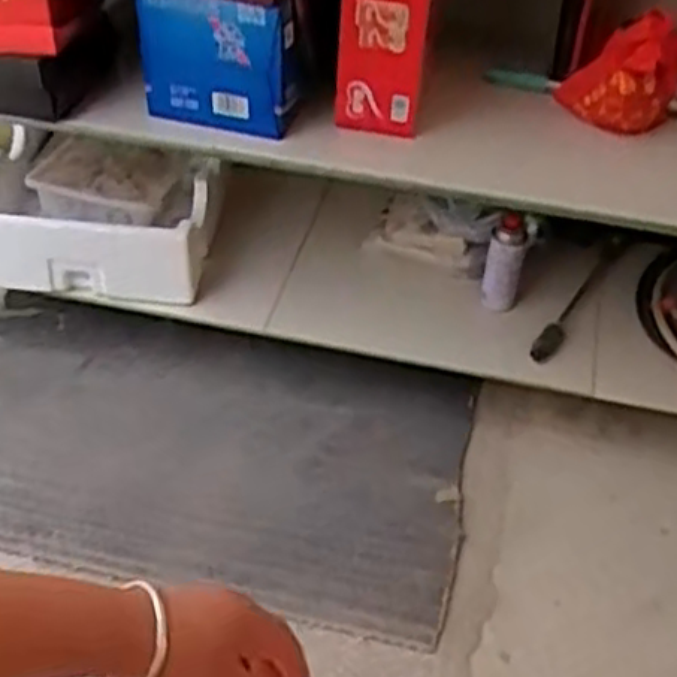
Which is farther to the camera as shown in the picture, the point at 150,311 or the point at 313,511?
the point at 150,311

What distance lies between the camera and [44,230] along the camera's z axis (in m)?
1.788

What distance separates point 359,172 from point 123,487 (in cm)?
67.1

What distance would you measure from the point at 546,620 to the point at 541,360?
49.9cm

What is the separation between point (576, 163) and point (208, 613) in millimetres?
1411

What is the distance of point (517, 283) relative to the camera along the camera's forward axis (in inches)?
76.67

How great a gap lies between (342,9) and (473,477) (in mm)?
824

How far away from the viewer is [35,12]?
5.042 feet

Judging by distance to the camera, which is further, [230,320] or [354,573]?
[230,320]

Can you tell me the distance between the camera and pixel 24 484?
1655 mm

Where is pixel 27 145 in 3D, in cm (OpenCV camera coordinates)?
(-64.6, -40.1, 207.6)

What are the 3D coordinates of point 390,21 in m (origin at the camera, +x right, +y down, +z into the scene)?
(0.084, -0.508, 1.596)

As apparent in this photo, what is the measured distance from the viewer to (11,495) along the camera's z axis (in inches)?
65.06

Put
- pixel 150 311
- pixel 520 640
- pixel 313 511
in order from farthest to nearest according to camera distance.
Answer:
pixel 150 311
pixel 313 511
pixel 520 640

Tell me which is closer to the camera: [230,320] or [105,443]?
[105,443]

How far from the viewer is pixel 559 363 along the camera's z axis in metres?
1.842

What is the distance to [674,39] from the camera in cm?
167.1

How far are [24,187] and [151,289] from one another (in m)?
0.305

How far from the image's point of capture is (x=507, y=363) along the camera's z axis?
6.220 ft

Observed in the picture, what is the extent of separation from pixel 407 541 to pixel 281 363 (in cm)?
44.0

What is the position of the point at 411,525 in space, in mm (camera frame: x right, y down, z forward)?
(126, 321, 1690)

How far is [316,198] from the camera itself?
198.2cm

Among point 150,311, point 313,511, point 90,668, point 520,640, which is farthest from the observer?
point 150,311
